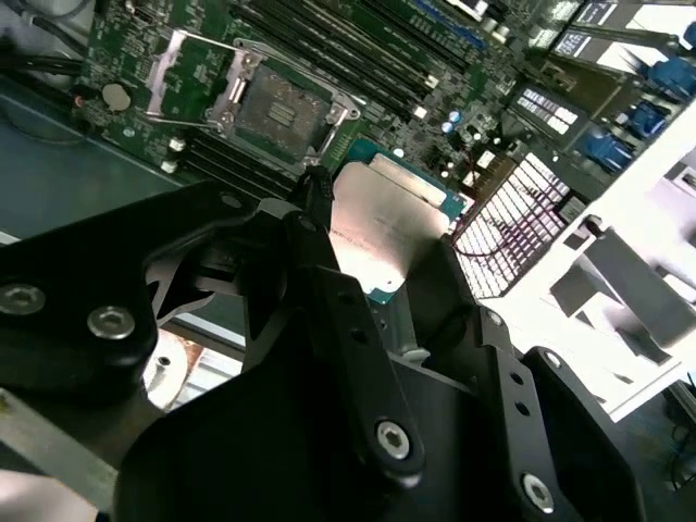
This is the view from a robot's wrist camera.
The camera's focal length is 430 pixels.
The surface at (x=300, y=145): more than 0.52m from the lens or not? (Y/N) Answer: N.
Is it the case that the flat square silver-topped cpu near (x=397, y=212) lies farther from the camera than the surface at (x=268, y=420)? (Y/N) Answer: Y.
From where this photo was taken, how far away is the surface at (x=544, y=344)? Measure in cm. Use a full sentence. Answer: Relative to the camera, the surface at (x=544, y=344) sits at a depth of 46.9cm.
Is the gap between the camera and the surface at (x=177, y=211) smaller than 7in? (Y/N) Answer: Y.
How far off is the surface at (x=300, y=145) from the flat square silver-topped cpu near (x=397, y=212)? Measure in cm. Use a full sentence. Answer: Between the flat square silver-topped cpu near (x=397, y=212) and the surface at (x=300, y=145), the distance is 21.3cm.
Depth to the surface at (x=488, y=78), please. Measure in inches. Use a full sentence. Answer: The surface at (x=488, y=78) appears at a camera distance of 12.4in.
